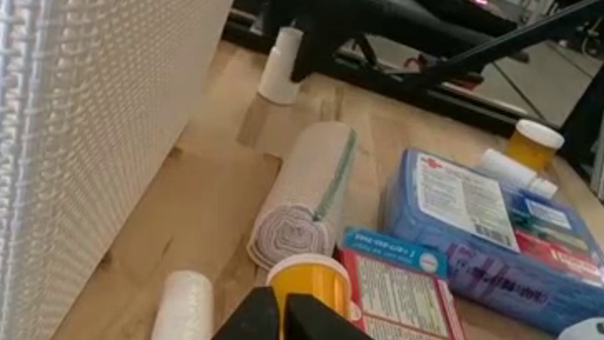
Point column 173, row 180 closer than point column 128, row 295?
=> no
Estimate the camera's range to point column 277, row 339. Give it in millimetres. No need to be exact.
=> 81 mm
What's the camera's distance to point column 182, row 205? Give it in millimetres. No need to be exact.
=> 301 mm
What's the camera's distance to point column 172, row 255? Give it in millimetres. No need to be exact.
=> 268 mm
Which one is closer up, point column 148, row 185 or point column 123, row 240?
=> point column 123, row 240
